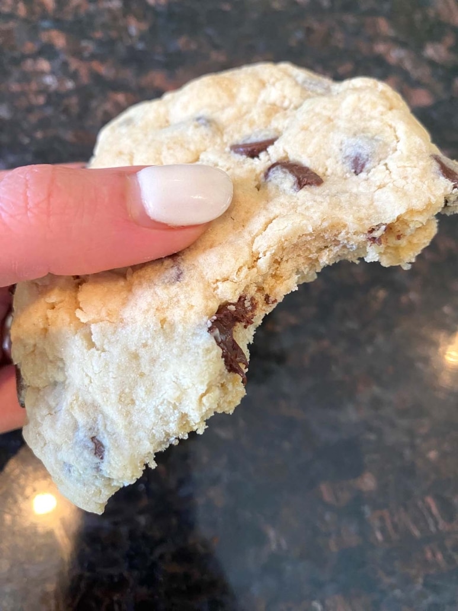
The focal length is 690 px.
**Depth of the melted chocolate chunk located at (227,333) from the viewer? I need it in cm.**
11

